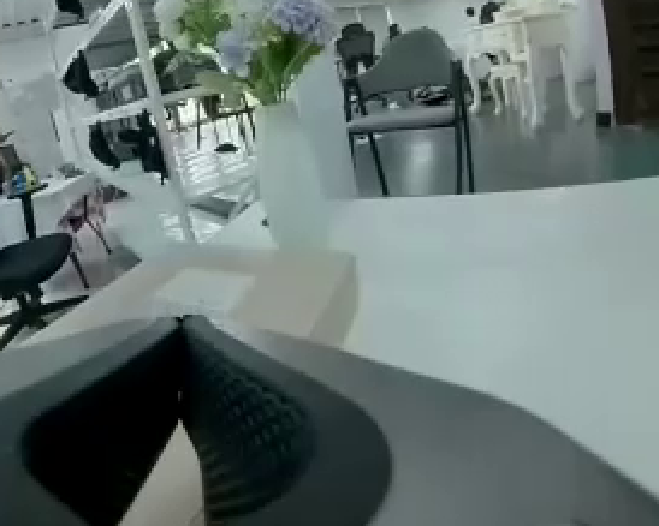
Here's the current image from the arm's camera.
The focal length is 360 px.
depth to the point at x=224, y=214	2.32 m
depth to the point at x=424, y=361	0.35 m
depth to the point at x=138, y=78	1.62 m
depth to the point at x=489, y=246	0.49 m
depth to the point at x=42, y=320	1.44 m
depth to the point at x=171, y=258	0.41 m
